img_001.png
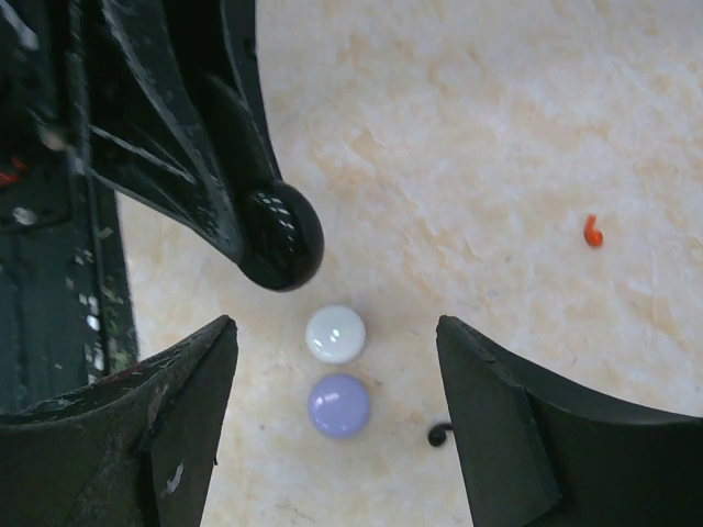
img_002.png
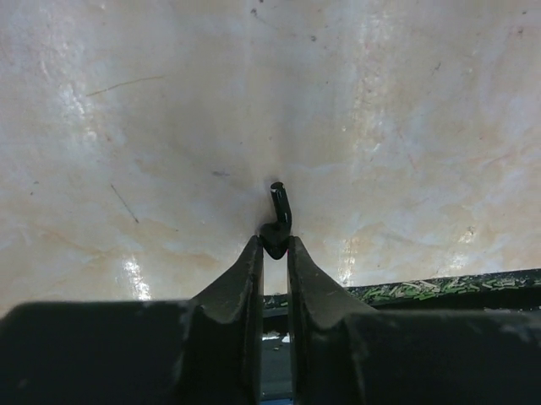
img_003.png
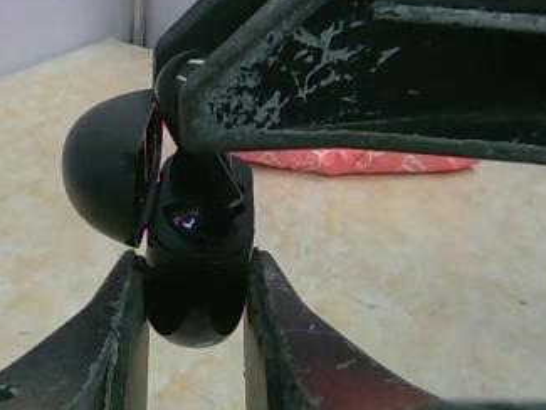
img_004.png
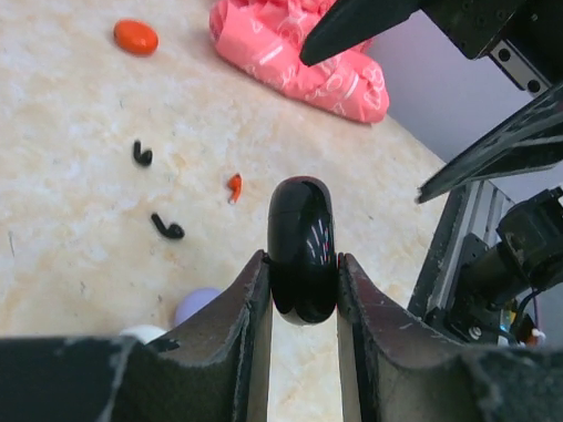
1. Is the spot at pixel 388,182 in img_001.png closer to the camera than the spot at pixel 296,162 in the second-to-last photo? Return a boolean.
True
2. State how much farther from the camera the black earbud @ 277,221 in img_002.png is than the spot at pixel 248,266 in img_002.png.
Around 1.6 in
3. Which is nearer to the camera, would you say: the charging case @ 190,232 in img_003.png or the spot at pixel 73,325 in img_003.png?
The spot at pixel 73,325 in img_003.png
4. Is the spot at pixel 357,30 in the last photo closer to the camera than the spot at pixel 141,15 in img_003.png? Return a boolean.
True
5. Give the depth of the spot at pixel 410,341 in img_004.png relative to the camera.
Around 2.9 in
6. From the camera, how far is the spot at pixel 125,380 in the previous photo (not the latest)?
Around 3.6 in
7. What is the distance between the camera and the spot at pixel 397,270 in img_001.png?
Around 15.5 in
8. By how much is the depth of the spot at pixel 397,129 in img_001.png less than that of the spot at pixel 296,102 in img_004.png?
6.9 in
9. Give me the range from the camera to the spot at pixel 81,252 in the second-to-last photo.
Around 19.6 in
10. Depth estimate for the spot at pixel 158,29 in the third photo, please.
Around 38.3 in
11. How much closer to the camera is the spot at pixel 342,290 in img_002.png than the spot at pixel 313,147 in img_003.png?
1.0 in
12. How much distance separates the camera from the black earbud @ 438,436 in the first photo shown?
Around 13.7 in
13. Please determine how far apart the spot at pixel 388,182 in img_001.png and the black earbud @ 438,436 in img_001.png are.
Around 9.2 in
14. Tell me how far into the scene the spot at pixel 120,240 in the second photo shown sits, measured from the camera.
Around 5.6 in
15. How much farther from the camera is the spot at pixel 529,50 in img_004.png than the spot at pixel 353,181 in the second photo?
1.8 in
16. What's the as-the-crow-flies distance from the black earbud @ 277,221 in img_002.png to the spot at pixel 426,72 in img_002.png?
Around 3.3 in
